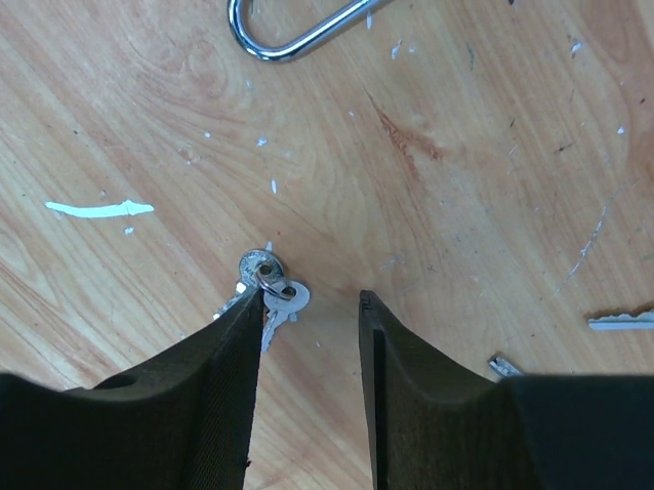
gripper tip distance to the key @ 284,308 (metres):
0.01
